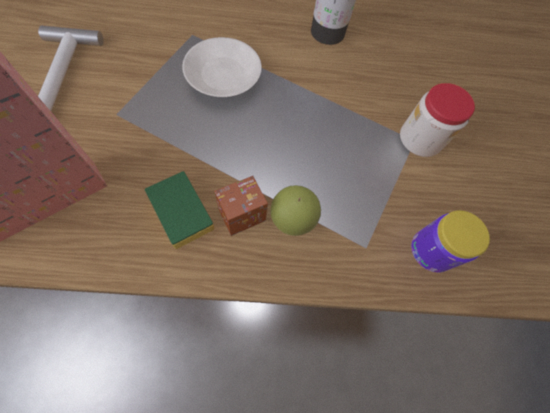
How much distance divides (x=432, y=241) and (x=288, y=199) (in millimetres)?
216

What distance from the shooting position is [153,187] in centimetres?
52.3

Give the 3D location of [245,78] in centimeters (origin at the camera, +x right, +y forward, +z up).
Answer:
(-5.9, 65.2, 25.0)

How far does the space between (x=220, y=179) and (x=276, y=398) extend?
94.3cm

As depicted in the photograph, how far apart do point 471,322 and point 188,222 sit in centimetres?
129.8

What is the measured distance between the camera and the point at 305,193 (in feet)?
1.616

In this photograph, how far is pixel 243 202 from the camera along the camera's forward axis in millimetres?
477

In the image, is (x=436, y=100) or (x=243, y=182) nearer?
(x=243, y=182)

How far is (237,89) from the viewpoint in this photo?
0.633m

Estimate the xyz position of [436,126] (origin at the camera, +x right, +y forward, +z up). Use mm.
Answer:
(260, 537, 129)

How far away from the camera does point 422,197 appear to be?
58.4 centimetres

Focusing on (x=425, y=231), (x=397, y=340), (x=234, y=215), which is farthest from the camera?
(x=397, y=340)

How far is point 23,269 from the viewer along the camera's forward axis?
0.491 meters

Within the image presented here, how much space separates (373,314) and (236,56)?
1.069 meters

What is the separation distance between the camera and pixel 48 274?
49.0 cm

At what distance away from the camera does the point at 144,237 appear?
20.56 inches

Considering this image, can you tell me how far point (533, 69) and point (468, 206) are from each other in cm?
40.2

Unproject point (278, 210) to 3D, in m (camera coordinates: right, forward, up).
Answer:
(0.005, 0.490, -0.006)

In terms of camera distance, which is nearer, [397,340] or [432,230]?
[432,230]

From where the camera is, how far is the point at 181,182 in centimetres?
53.0

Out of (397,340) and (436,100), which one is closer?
(436,100)

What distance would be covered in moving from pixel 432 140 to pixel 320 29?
33.0 centimetres

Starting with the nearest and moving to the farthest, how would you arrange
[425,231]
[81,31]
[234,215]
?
1. [234,215]
2. [425,231]
3. [81,31]
